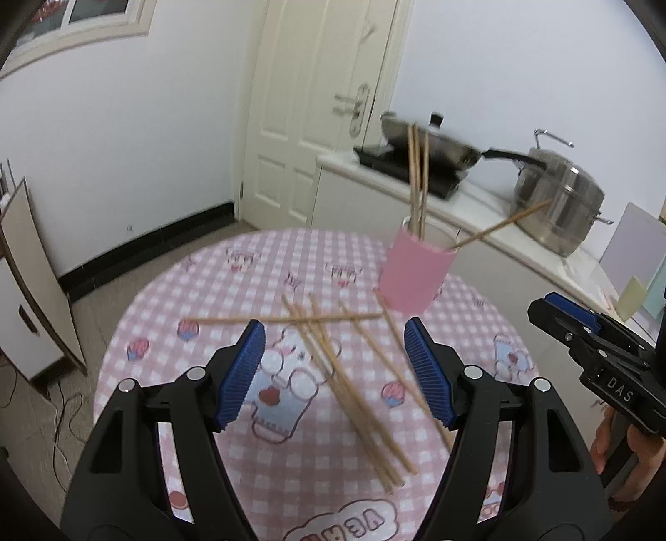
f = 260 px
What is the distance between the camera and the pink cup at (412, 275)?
approx. 30cm
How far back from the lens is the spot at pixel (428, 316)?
approx. 34cm
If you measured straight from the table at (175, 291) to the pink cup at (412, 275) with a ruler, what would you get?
approx. 30cm
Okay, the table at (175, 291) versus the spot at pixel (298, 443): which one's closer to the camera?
the spot at pixel (298, 443)
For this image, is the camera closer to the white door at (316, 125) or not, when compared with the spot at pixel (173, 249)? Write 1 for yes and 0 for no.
1
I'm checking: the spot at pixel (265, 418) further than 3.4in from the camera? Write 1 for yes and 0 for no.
1
